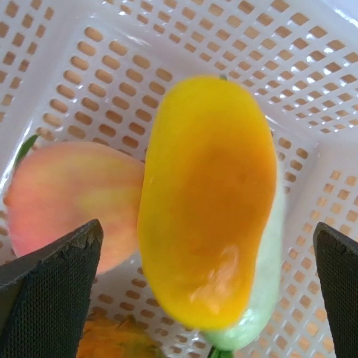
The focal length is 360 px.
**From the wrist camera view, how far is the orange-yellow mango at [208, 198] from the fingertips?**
0.014 metres

